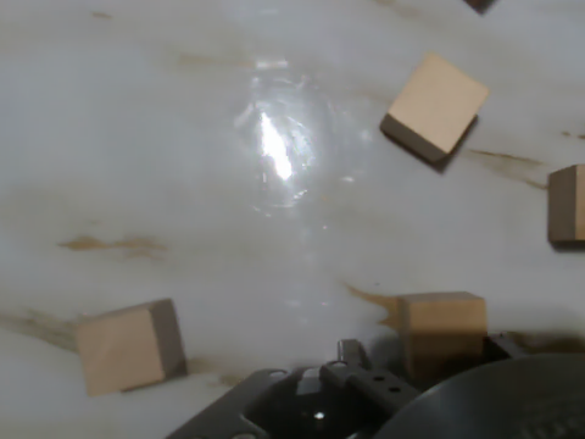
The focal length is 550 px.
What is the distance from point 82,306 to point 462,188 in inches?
6.85

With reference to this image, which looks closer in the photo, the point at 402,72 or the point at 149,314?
the point at 149,314

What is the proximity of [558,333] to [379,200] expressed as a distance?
98mm

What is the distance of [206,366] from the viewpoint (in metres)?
0.243

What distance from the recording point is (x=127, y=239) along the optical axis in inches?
9.72

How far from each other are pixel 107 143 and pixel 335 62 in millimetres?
106

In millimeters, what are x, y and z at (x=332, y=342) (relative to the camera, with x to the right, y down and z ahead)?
(17, 54, 240)

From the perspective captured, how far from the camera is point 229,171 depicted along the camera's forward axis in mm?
246

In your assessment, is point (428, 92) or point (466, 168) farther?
point (466, 168)

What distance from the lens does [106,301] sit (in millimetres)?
247

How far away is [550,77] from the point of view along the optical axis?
23.9 centimetres

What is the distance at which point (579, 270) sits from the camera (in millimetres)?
235

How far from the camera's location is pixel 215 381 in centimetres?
24.3

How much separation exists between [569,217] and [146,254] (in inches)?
7.00

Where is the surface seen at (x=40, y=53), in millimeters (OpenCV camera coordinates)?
(-111, -73, 252)

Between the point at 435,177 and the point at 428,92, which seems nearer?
the point at 428,92

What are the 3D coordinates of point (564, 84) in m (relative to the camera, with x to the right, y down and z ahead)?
(0.121, -0.060, 0.238)

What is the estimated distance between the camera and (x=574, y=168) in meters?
0.210

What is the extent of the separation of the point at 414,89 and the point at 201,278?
12.0 centimetres

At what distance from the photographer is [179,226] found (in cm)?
24.6

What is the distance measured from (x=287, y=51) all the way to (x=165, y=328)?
13.0 centimetres
